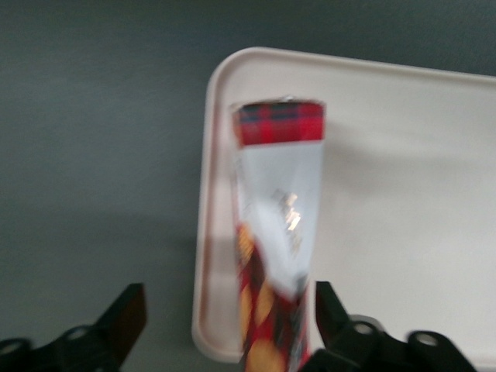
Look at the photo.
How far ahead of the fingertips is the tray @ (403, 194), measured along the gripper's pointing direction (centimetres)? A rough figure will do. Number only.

9

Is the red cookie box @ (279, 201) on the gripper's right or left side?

right

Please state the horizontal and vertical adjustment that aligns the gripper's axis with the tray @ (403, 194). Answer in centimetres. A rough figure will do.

right 14, up 3

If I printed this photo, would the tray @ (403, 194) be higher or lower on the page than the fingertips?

higher

